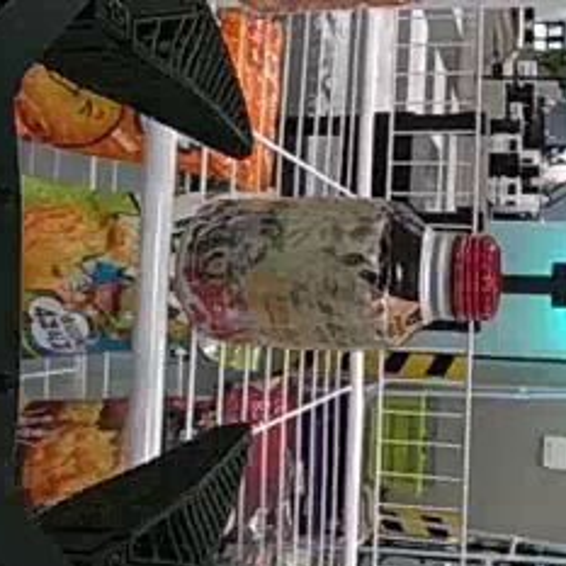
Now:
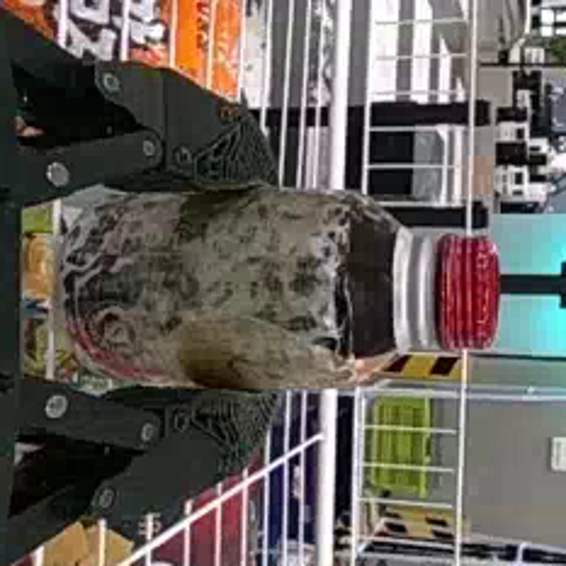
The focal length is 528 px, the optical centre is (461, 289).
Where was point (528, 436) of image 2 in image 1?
[521, 434]
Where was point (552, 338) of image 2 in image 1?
[544, 337]
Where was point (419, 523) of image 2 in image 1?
[414, 521]
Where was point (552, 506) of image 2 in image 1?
[544, 503]
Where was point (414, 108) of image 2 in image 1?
[410, 118]
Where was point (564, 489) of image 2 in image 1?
[556, 487]
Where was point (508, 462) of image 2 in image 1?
[502, 460]
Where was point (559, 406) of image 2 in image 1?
[551, 406]
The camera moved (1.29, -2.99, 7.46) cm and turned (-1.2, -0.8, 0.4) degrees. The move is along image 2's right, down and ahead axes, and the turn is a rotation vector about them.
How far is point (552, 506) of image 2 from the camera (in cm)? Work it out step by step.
Match in image 1: (544, 503)
Lens distortion: small
With the camera's turn undone = (544, 503) rotated by (1.2, 0.8, -0.4) degrees = (552, 490)
Disparity in y = 490 − 506 = -16 px
Pixels from centre = 490 − 289 = 201 px
Depth = (focal length × move down − pixels from centre × move ahead) ÷ disparity = (528 × (-2.99) − 201 × 7.46) ÷ (-16) = (-1578.72 − 1499.46) ÷ (-16) = -3078.18 ÷ (-16) = 192.4 cm
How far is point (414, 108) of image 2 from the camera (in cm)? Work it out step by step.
Match in image 1: (410, 118)
Lens distortion: small
With the camera's turn undone = (410, 118) rotated by (1.2, 0.8, -0.4) degrees = (416, 106)
Disparity in x = 416 − 414 = 2 px, too small to triangulate
Depth ≈ 155.0 cm
